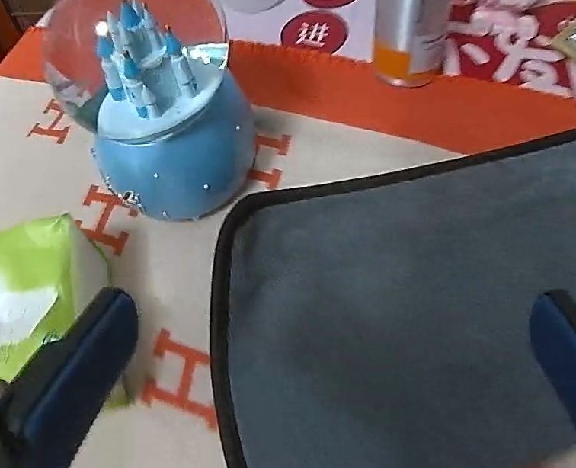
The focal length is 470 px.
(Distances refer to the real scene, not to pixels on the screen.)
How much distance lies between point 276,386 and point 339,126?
0.177m

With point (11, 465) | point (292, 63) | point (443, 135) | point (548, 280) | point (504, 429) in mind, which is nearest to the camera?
point (11, 465)

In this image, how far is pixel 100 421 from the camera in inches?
9.25

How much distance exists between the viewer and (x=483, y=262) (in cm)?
24.7

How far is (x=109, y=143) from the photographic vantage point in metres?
0.240

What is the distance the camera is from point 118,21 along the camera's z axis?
0.651 feet

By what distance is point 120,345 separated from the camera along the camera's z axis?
4.27 inches

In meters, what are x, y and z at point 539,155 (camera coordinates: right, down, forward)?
(0.163, -0.047, 0.271)

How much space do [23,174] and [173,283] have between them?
16.2 cm

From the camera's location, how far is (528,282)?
23.7 cm

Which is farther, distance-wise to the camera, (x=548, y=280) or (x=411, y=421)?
(x=548, y=280)

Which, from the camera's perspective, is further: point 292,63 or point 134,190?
point 292,63

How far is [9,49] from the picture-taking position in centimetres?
101.8

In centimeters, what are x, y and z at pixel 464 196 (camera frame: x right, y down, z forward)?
(10.5, -2.1, 26.7)

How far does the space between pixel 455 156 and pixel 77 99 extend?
0.762 ft

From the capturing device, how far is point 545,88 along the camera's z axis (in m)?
0.317

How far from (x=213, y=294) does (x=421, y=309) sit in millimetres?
108

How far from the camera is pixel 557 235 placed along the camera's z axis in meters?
0.247

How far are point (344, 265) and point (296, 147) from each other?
94mm

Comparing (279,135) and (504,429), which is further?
(279,135)

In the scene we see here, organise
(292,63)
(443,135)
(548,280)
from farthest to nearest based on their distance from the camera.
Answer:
(292,63)
(443,135)
(548,280)

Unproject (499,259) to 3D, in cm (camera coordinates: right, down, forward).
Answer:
(11.8, 1.7, 24.6)

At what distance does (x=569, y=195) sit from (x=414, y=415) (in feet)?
0.545
